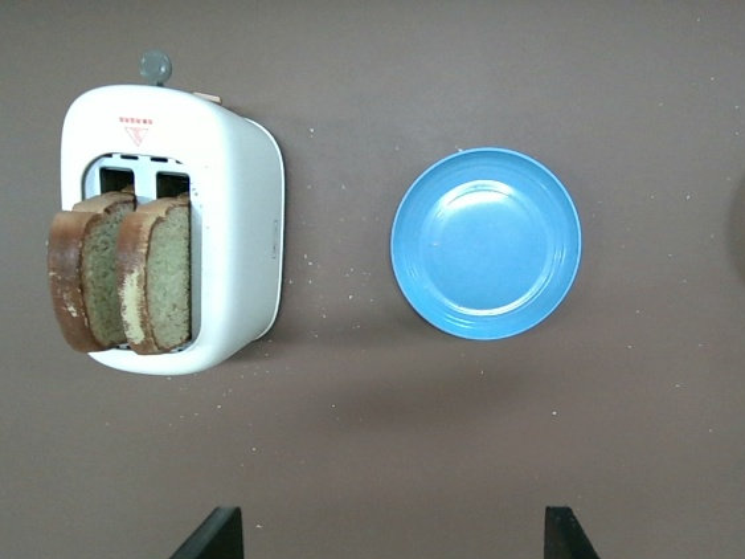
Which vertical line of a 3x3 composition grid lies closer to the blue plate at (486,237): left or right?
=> Right
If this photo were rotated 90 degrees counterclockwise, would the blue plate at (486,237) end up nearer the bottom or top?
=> Top
